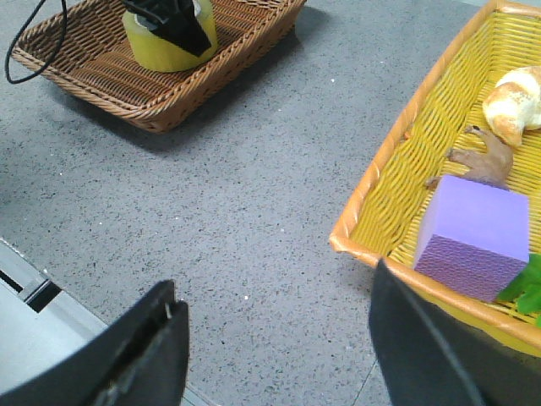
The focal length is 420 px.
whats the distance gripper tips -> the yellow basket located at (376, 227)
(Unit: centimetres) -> It's 22.2 cm.
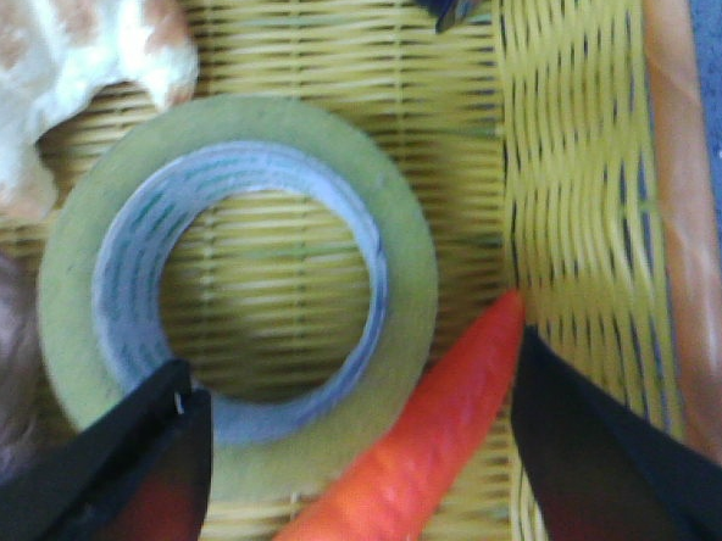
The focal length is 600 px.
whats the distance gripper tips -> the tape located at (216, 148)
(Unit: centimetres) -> It's 9.2 cm.
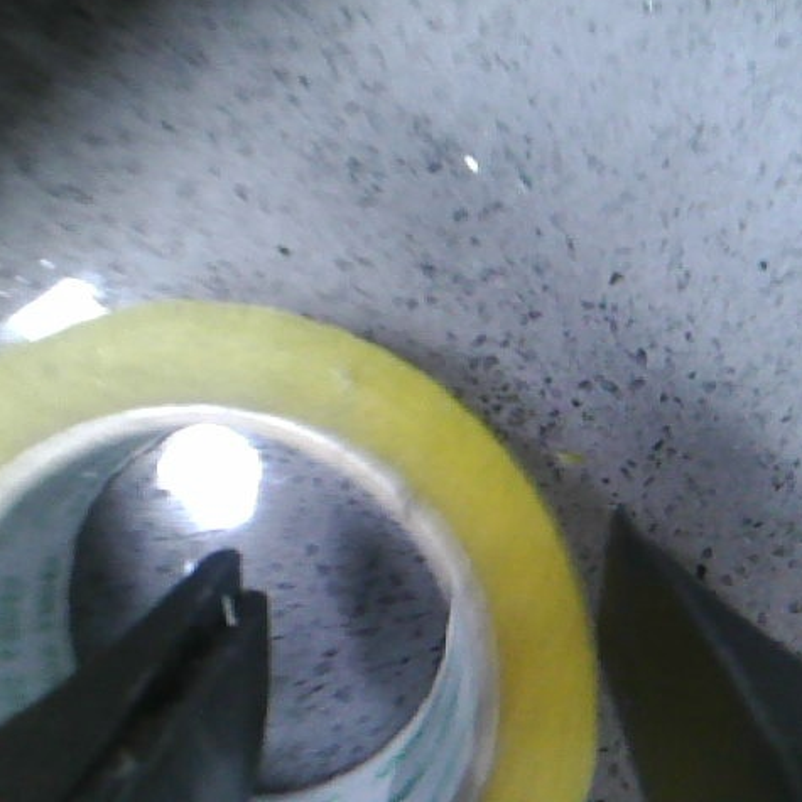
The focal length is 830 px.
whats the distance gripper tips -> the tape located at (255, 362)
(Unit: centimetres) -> It's 4.2 cm.
